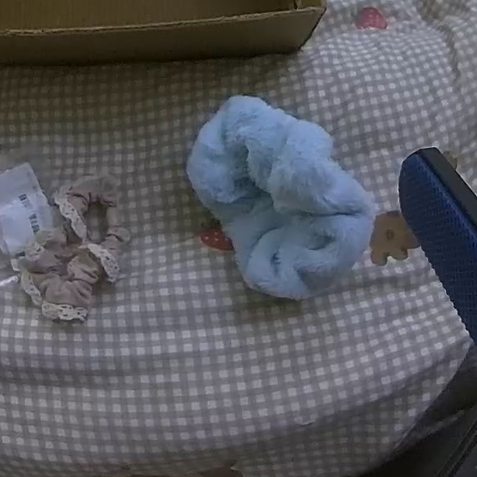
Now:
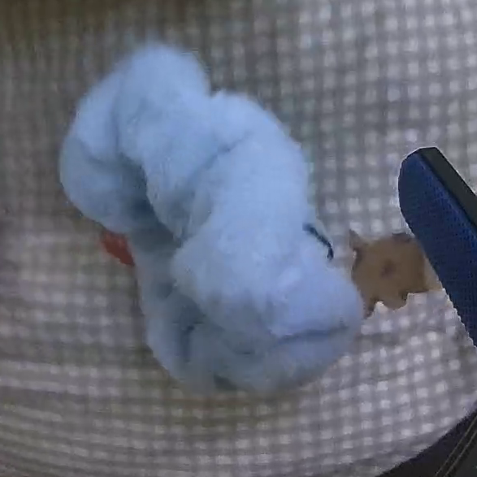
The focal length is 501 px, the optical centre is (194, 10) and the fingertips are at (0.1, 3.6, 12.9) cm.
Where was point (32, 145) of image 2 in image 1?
[148, 191]
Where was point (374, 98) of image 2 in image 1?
[357, 132]
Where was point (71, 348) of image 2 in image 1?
[185, 314]
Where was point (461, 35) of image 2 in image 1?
[401, 93]
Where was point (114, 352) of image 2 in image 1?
[217, 312]
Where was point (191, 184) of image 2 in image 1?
[276, 151]
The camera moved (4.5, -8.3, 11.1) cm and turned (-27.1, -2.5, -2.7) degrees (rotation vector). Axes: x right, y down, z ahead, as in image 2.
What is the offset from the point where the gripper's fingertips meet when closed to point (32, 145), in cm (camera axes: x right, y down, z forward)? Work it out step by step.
Same point in image 1: (148, 191)
Lens distortion: noticeable, but triangulation still works here
Corrected for the turn = (148, 191) rotated by (27.1, 2.5, 2.7) degrees = (170, -55)
Parallax in y = -55 - 145 = -200 px
Pixels from centre = -55 - 10 = -65 px
Depth = (focal length · move down - pixels from centre · move ahead) / parallax = (501 · (-8.3) - (-65) · 11.1) / (-200) = (-4158.3 - (-721.5)) / (-200) = -3436.8 / (-200) = 17.2 cm
Right of the camera ≈ -5.9 cm
Down from the camera ≈ 4.9 cm
From the fingertips = (right, down, depth) - fingertips = (-5.9, 4.9, 17.2) - (0.1, 3.6, 12.9) = (-6.0, 1.3, 4.3) cm
Between the fingers? no
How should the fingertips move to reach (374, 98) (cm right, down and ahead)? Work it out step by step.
Same point in image 1: (357, 132)
Lens distortion: noticeable, but triangulation still works here
Corrected for the turn = (357, 132) rotated by (27.1, 2.5, 2.7) degrees = (381, -101)
Parallax in y = -101 - 98 = -199 px
Pixels from centre = -101 - 10 = -111 px
Depth = (focal length · move down - pixels from centre · move ahead) / parallax = (501 · (-8.3) - (-111) · 11.1) / (-199) = (-4158.3 - (-1232.1)) / (-199) = -2926.2 / (-199) = 14.7 cm
Right of the camera ≈ 5.6 cm
Down from the camera ≈ 2.7 cm
From the fingertips = (right, down, depth) - fingertips = (5.6, 2.7, 14.7) - (0.1, 3.6, 12.9) = (5.5, -0.9, 1.8) cm
Between the fingers? no
